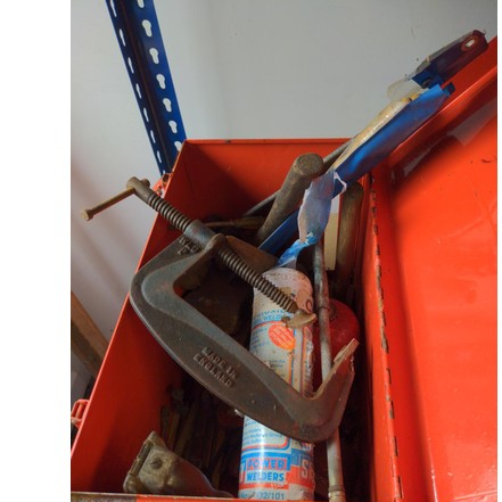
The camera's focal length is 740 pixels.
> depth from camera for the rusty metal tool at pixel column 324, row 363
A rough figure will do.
38 inches
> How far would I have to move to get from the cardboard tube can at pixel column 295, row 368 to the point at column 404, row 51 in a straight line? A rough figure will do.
23 inches
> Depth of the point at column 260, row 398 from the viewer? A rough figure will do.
35 inches
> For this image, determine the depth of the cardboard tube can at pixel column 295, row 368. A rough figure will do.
38 inches
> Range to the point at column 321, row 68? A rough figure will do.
49 inches
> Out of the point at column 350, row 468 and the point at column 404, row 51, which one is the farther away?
the point at column 404, row 51
